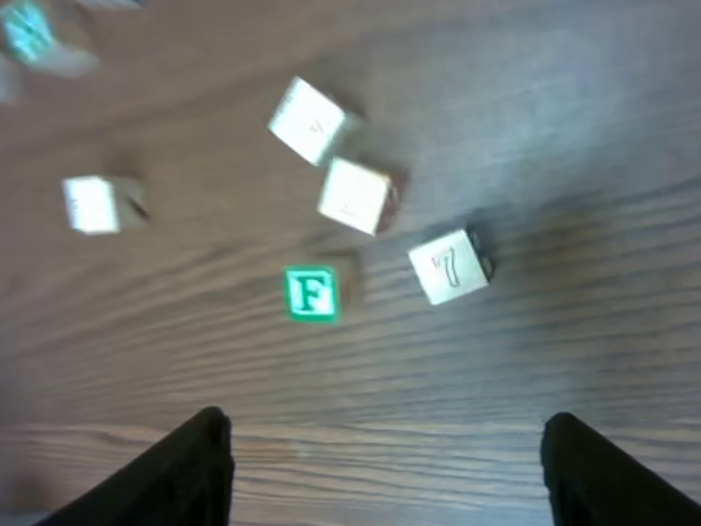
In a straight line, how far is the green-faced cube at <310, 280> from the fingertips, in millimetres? From the end effector fingertips to the green-faced cube at <310, 280> it is 163 millimeters.
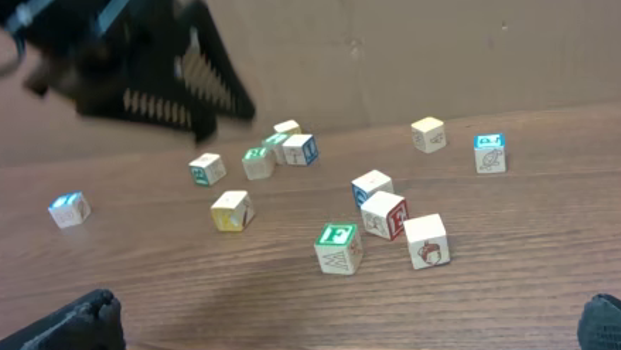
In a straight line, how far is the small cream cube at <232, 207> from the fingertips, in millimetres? From the end effector fingertips to the small cream cube at <232, 207> it is 400 millimeters.
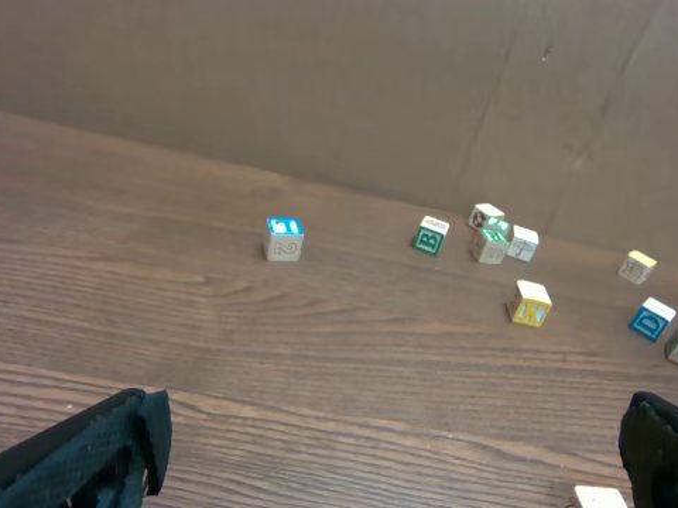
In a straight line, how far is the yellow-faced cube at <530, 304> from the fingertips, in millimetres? From the end effector fingertips to the yellow-faced cube at <530, 304> it is 366 millimeters.
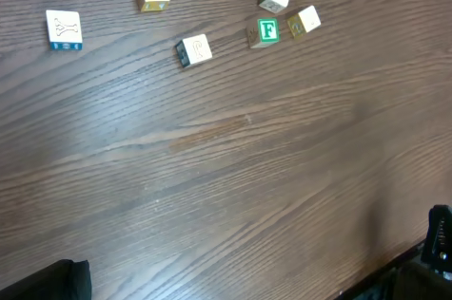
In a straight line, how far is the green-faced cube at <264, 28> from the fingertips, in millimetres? From the end effector fingertips to the green-faced cube at <264, 28> it is 384 millimeters.
